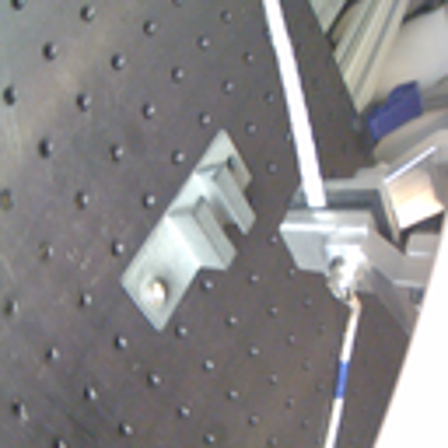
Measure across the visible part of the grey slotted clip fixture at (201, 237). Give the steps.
Physical size ≈ 3.8 cm
Opposite edges: (167, 214), (234, 259)
Apparent size = √((234 - 167)² + (259 - 214)²) = 81 px
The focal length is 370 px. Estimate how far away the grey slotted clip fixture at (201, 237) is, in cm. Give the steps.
Distance from the camera = focal length · physical size / apparent size = 370 · 3.8 / 81 = 17.4 cm
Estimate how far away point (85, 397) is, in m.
0.17
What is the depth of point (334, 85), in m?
0.28
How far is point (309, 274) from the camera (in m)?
0.26
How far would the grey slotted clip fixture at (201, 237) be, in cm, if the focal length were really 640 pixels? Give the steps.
Distance from the camera = focal length · physical size / apparent size = 640 · 3.8 / 81 = 30.0 cm
